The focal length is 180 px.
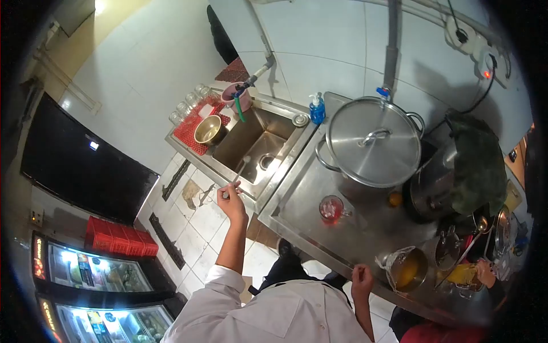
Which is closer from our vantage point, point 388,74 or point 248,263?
point 388,74

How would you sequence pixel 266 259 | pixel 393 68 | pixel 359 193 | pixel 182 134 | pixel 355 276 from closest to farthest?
1. pixel 393 68
2. pixel 355 276
3. pixel 359 193
4. pixel 182 134
5. pixel 266 259

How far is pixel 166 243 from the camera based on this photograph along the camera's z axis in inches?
70.34

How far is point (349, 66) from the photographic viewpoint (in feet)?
1.633

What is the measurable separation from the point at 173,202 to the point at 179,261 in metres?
0.745

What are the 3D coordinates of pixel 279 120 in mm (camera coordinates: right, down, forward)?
(68, -378, 1241)

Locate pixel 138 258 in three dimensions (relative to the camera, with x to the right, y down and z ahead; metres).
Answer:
(-1.596, 1.048, 1.495)

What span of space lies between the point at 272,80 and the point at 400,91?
64.5cm

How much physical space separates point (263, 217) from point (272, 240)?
839 millimetres

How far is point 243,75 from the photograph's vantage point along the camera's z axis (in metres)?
1.243

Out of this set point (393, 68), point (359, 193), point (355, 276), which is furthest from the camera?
point (359, 193)

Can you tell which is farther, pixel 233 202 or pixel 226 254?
pixel 233 202

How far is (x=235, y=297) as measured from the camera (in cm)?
35.9

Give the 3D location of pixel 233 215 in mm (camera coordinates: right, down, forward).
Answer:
(-103, 121, 474)

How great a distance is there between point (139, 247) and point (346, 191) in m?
2.193

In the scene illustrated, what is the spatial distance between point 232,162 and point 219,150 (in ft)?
0.424

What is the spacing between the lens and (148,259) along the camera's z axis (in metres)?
1.603

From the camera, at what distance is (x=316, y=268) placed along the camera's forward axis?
4.606 ft

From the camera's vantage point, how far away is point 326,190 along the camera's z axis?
27.56 inches

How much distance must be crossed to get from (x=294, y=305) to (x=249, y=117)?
1.053 meters

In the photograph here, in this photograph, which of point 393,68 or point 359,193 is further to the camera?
point 359,193

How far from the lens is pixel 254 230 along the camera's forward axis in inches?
61.27

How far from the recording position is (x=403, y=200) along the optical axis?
576 millimetres
